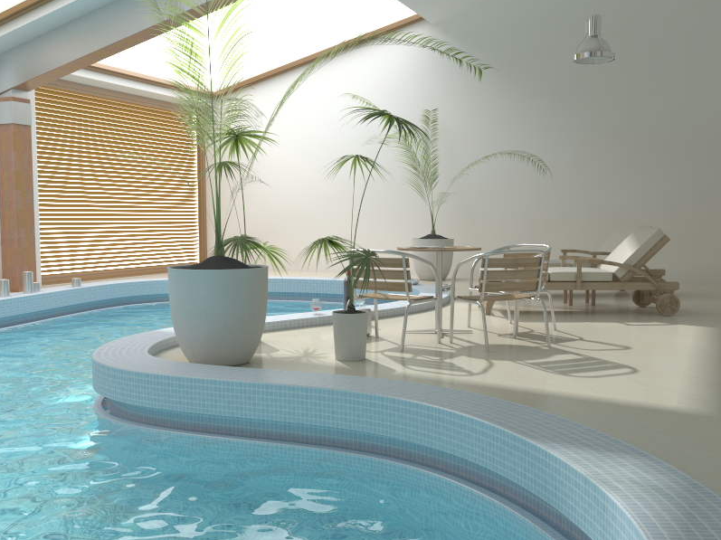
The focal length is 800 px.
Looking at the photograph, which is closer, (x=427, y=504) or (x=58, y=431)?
(x=427, y=504)

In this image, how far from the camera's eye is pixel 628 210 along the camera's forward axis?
478 inches

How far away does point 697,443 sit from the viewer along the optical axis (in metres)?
3.40

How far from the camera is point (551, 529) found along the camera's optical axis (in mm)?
3104

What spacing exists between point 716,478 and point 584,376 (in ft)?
6.27

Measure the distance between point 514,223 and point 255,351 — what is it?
8.23 metres

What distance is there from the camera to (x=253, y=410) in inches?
172

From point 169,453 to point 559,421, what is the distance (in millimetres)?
2015

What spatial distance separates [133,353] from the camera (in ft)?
17.4

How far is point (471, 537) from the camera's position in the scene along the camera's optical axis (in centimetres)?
305

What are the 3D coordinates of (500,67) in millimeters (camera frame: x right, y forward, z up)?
(2239, 12825, 3232)

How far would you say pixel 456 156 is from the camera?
43.3 ft

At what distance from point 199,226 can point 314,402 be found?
1144 centimetres

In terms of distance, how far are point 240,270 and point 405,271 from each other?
1331 millimetres

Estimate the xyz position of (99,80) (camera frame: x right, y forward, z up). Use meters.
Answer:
(-3.96, 12.33, 2.89)

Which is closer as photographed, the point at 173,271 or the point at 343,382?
the point at 343,382

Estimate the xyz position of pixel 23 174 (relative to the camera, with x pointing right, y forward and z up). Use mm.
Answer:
(-4432, 10639, 1258)

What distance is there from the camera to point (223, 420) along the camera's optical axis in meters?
4.56

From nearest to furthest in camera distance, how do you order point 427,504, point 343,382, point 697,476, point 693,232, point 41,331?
point 697,476 → point 427,504 → point 343,382 → point 41,331 → point 693,232

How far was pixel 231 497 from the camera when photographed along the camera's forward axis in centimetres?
351

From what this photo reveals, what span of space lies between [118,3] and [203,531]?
809cm

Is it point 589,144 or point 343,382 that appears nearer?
point 343,382

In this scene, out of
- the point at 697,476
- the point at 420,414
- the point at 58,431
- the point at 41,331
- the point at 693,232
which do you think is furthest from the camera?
the point at 693,232
